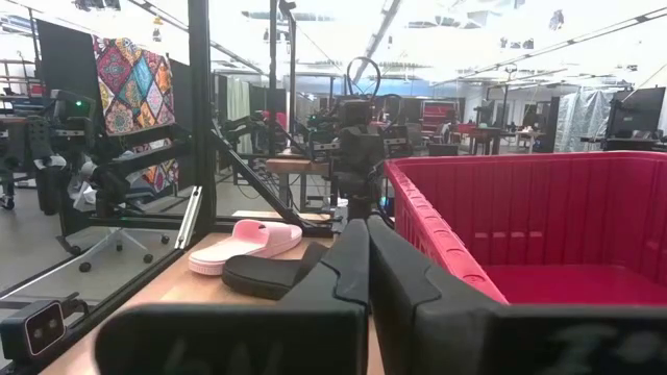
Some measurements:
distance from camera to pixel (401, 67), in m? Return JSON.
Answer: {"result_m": 5.463}
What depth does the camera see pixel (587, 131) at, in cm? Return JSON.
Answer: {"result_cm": 499.7}
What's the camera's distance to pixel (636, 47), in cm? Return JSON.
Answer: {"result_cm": 501.3}
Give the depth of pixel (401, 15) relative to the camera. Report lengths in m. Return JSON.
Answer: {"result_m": 5.277}
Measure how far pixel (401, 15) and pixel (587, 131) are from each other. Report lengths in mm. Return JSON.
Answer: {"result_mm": 3301}
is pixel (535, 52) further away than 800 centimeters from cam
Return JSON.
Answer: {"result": false}
